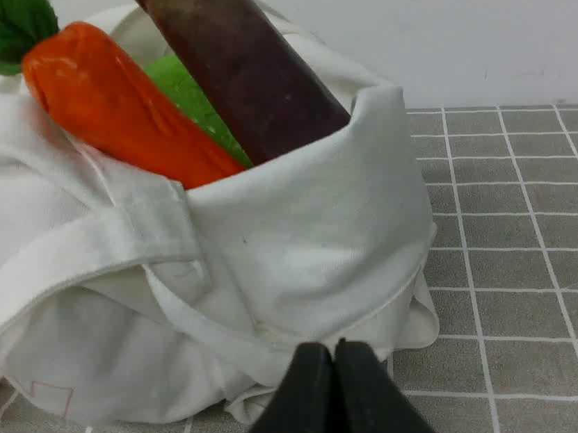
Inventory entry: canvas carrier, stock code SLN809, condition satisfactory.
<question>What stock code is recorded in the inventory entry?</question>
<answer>SLN809</answer>
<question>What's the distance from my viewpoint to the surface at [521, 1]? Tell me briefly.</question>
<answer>The camera is 53.5 centimetres from the surface at [521, 1].</answer>
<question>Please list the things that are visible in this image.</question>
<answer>The image shows a white fabric bag, an orange-red vegetable-like item, a dark purple elongated item, green items, a grey gridded surface, a pale wall and dark gripper tips.</answer>
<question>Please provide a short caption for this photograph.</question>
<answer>White fabric bag holding colourful produce-like items</answer>
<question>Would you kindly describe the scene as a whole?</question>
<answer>A white fabric bag with a strap rests on a grey surface marked with a grid of pale lines, in front of a pale wall. An orange-red item, a dark purple item and something green protrude from its opening. Dark gripper tips are visible at the bottom edge of the image.</answer>
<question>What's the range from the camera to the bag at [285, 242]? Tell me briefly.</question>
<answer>Maybe 26.2 centimetres.</answer>
